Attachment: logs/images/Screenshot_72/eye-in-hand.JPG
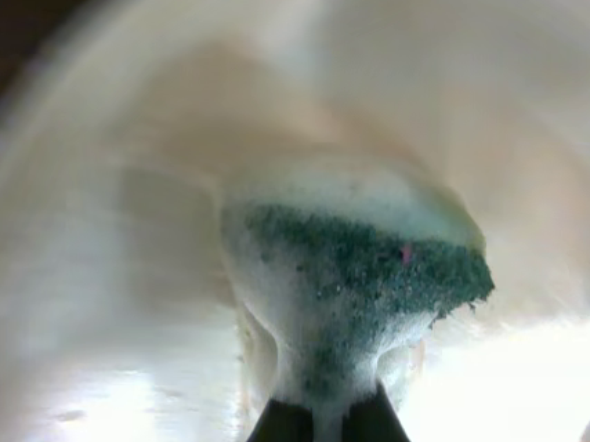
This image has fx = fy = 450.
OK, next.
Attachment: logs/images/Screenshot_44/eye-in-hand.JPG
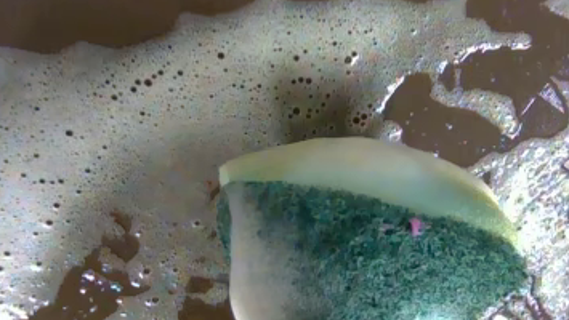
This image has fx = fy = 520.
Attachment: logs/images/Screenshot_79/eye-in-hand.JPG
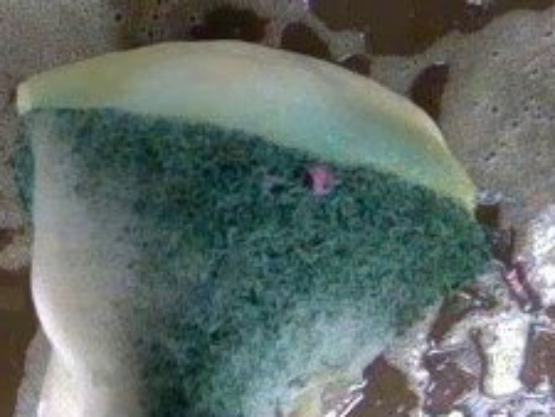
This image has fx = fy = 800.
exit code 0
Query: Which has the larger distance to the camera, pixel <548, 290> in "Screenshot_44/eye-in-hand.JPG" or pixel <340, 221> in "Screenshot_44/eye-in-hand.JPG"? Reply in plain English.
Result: Pixel <548, 290> in "Screenshot_44/eye-in-hand.JPG" is further away.
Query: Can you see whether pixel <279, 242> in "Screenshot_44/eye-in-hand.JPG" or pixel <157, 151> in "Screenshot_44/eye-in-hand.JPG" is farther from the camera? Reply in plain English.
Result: The more distant is pixel <157, 151> in "Screenshot_44/eye-in-hand.JPG".
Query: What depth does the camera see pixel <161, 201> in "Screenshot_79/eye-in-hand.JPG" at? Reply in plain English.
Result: Maybe 7.9 cm.
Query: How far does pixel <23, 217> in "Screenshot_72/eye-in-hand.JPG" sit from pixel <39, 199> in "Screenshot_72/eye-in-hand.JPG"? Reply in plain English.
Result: 0.4 cm or so.
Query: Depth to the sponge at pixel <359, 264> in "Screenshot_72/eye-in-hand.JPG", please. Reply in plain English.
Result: Estimated at 7.6 cm.
